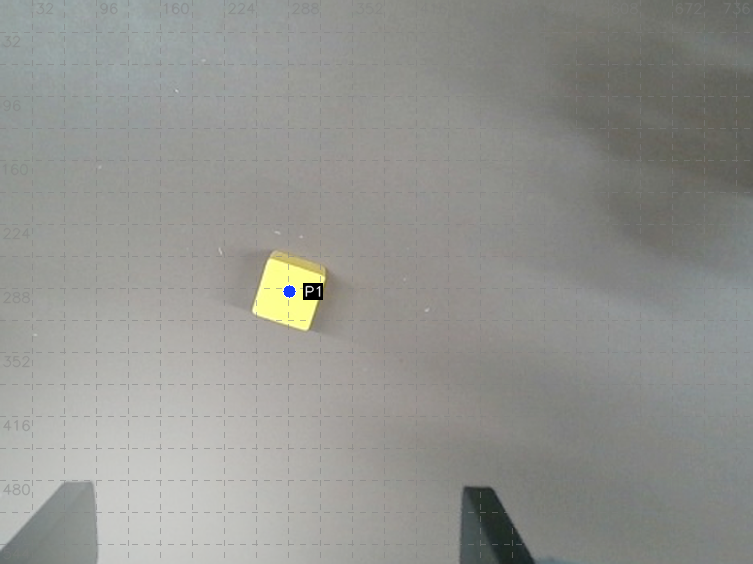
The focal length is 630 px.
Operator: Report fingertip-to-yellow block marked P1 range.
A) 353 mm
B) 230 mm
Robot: A
